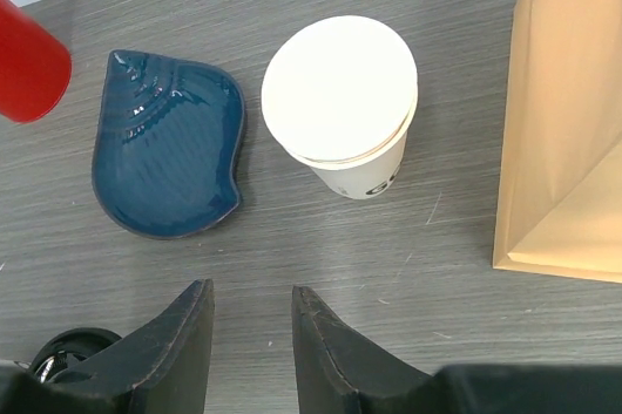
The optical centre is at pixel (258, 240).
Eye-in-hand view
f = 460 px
How is the lid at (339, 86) positioned relative to the camera? Give its x, y, z in centimetres, where the axes are x forward, y left, z up.
26.3, -4.6, 8.9
